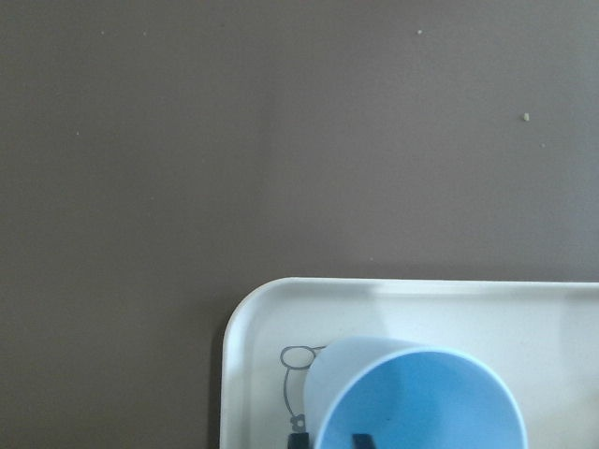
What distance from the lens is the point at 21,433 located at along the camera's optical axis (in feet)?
0.708

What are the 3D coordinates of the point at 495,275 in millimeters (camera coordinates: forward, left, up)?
(258, -116, -29)

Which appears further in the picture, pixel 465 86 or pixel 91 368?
pixel 465 86

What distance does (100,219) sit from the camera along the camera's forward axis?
0.228m

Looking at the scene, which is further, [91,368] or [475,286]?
[475,286]

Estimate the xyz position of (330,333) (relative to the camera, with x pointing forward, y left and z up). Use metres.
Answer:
(0.238, -0.017, -0.058)

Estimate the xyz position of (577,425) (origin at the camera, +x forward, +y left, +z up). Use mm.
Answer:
(249, -160, -114)

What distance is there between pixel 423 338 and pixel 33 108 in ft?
0.808

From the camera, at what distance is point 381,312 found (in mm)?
244

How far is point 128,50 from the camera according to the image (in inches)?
9.34

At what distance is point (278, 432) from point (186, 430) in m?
0.047

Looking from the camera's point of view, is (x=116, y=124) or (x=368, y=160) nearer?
(x=116, y=124)

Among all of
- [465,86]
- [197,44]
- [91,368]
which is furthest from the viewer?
[465,86]

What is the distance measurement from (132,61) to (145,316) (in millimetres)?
138

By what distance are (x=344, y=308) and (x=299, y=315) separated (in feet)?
0.086

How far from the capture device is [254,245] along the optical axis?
238mm

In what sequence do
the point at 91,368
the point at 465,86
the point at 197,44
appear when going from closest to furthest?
the point at 91,368 < the point at 197,44 < the point at 465,86

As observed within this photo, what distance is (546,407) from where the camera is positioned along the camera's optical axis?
251mm

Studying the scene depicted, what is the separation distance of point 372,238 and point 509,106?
0.124m

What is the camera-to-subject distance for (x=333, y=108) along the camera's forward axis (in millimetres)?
254

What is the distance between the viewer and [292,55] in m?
0.252

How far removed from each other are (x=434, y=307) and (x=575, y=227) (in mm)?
103

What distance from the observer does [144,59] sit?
23.8 centimetres
